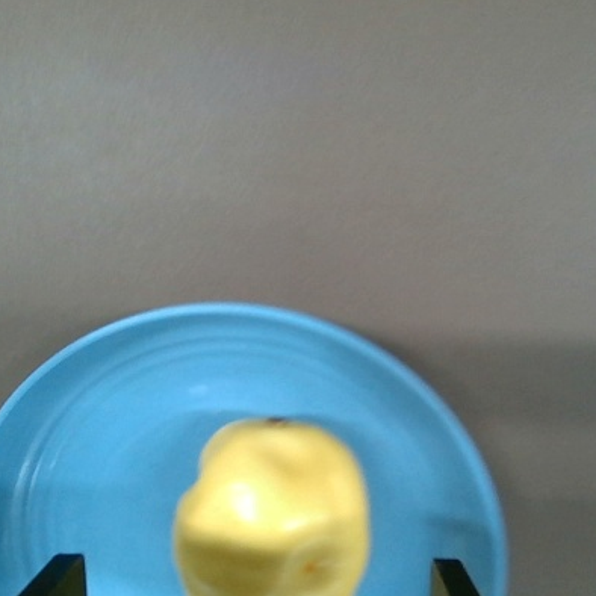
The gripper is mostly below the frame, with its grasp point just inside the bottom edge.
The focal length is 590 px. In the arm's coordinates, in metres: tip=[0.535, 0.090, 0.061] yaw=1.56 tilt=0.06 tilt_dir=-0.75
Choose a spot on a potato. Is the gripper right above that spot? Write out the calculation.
Potato: at (271, 543)
Spot straight below the gripper: (266, 552)
Error right in the picture ~ 0.001 m
Error up in the picture ~ 0.003 m
Picture right, in the arm's axes = (cos(yaw), sin(yaw)) = (cos(1.56), sin(1.56)) = (0.011, 1.000)
Picture up, in the arm's axes = (-sin(yaw), cos(yaw)) = (-1.000, 0.011)
Move = error right * picture right + error up * picture up = 0.001 * (0.011, 1.000) + 0.003 * (-1.000, 0.011) = (-0.003, 0.001) m
Target = tip + move = (0.535, 0.090) + (-0.003, 0.001) = (0.532, 0.091) m
Distance to move = sqrt((-0.003)**2 + 0.001**2) = 0.003 m
Lined up (within 0.02 m)? 0.003 < 0.02, so yes
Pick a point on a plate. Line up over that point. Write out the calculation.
Plate: at (73, 447)
Spot straight below the gripper: (266, 552)
Error right in the picture ~ -0.077 m
Error up in the picture ~ 0.018 m
Picture right, in the arm's axes = (cos(yaw), sin(yaw)) = (cos(1.56), sin(1.56)) = (0.011, 1.000)
Picture up, in the arm's axes = (-sin(yaw), cos(yaw)) = (-1.000, 0.011)
Move = error right * picture right + error up * picture up = -0.077 * (0.011, 1.000) + 0.018 * (-1.000, 0.011) = (-0.019, -0.077) m
Target = tip + move = (0.535, 0.090) + (-0.019, -0.077) = (0.516, 0.013) m
Distance to move = sqrt((-0.019)**2 + (-0.077)**2) = 0.079 m
Lined up to begin with (within 0.02 m)? 0.079 >= 0.02, so no
